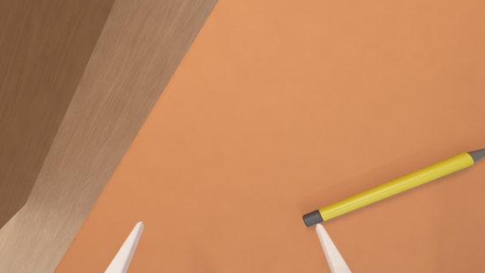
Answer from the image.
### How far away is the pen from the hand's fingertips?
13.3 cm

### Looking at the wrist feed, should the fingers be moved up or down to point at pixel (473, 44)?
up

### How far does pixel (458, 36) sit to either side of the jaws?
13.4 cm right

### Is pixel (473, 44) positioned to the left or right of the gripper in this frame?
right

